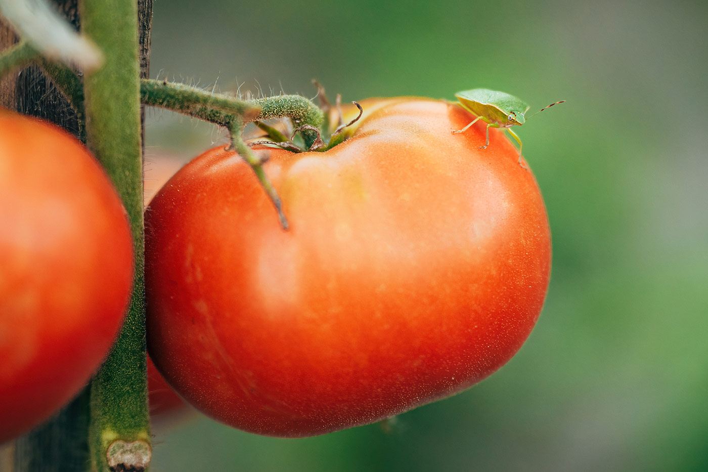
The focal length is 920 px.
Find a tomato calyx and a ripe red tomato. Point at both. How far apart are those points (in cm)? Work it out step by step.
Tomato calyx: pixel (318, 141), depth ≈ 18.4 cm
Ripe red tomato: pixel (347, 274), depth ≈ 15.7 cm
Gap across the image ≈ 2.6 cm
Depth gap = 18.4 - 15.7 = 2.7 cm
Total distance = √(gap across the image² + depth gap²) = √(2.6² + 2.7²) = 3.7 cm
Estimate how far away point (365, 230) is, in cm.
15.9
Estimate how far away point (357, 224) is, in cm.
15.9
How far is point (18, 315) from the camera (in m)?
0.13
